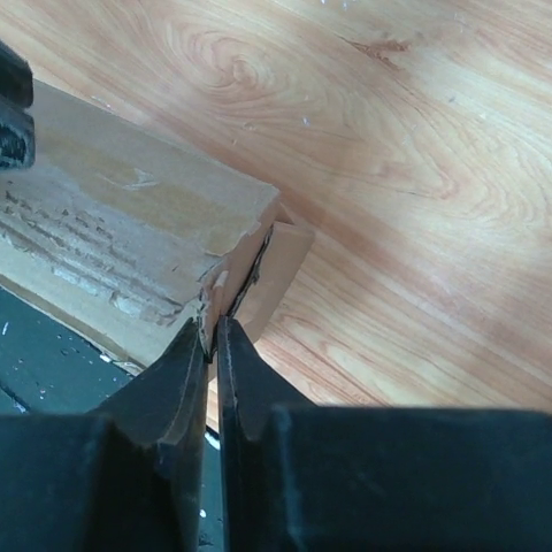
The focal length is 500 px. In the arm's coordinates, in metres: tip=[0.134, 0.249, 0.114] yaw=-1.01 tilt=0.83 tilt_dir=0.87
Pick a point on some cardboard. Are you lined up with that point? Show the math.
Cardboard: pixel (119, 232)
Spot straight below the gripper: (271, 289)
Gap right in the picture ~ -0.004 m
Gap up in the picture ~ 0.031 m
Picture right, in the arm's axes = (cos(yaw), sin(yaw)) = (cos(-1.01), sin(-1.01)) = (0.532, -0.847)
Picture up, in the arm's axes = (-sin(yaw), cos(yaw)) = (0.847, 0.532)
Move = gap right * picture right + gap up * picture up = -0.004 * (0.532, -0.847) + 0.031 * (0.847, 0.532) = (0.024, 0.020) m
Target = tip + move = (0.134, 0.249) + (0.024, 0.020) = (0.158, 0.269) m
Distance to move = sqrt(0.024**2 + 0.020**2) = 0.031 m
Lined up (within 0.02 m)? 0.031 >= 0.02, so no
